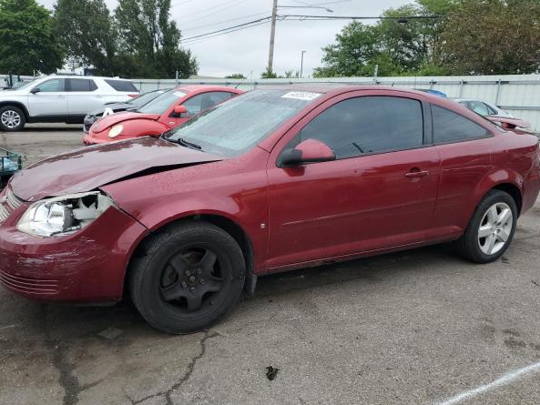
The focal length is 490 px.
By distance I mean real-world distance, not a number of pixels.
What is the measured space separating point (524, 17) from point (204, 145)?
96.4ft

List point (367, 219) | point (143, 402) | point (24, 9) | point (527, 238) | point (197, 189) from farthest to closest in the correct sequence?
1. point (24, 9)
2. point (527, 238)
3. point (367, 219)
4. point (197, 189)
5. point (143, 402)

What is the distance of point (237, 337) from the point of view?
3099 mm

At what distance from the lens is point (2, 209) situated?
3062mm

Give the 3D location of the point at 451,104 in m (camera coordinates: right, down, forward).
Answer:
(1.57, -0.85, 4.30)

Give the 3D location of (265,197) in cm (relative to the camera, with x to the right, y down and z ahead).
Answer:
(-3, -3, 317)

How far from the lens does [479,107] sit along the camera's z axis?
15.6 m

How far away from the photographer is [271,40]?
31104mm

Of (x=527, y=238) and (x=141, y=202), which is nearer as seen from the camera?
(x=141, y=202)

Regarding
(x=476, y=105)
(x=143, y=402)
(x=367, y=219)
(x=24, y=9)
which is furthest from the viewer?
(x=24, y=9)

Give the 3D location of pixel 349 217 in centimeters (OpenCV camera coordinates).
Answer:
(57, 10, 356)

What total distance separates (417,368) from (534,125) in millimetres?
19759

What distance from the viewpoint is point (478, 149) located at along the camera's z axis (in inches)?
166

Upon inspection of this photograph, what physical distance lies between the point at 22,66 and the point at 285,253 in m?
57.6

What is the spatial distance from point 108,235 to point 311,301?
1.60 metres

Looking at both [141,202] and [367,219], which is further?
[367,219]

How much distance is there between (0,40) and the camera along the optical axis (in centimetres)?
5118

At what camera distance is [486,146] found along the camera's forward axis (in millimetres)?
4270

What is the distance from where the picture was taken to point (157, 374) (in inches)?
105

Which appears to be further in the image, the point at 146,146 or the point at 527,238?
the point at 527,238

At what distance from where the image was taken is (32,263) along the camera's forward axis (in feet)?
8.74

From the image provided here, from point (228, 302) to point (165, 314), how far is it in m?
0.42

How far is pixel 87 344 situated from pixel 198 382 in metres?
0.80
